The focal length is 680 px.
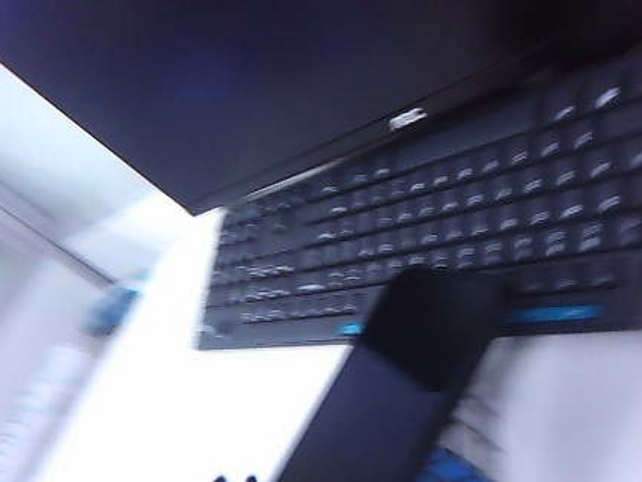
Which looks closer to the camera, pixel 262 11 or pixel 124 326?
pixel 262 11

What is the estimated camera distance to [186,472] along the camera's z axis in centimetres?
53.1

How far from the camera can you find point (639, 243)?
1.072 feet

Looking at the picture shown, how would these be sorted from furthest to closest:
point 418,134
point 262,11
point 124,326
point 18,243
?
point 18,243, point 124,326, point 418,134, point 262,11

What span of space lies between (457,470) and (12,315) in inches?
29.38

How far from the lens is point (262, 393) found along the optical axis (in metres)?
0.523

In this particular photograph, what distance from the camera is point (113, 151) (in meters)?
0.568

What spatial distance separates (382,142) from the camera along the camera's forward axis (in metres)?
0.458

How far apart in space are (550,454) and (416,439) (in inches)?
2.88

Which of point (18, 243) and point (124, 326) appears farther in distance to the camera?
point (18, 243)

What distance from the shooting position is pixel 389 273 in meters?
0.442

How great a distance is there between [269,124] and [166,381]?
296mm

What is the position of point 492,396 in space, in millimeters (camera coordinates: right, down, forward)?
(90, 82, 369)

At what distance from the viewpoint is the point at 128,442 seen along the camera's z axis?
626 millimetres

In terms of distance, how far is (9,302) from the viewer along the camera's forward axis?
0.906 meters

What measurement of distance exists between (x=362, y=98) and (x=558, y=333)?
0.592ft

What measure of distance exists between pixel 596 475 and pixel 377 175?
0.807 feet

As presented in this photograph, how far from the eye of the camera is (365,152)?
1.665 feet

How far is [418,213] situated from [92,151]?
469 millimetres

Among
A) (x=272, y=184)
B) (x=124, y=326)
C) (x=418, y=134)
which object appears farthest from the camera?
(x=124, y=326)

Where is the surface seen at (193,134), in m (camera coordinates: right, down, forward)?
(-0.096, -0.081, 0.514)

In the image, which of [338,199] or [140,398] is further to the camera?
[140,398]

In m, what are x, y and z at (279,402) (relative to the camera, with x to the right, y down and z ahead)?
(-0.030, 0.117, 0.502)
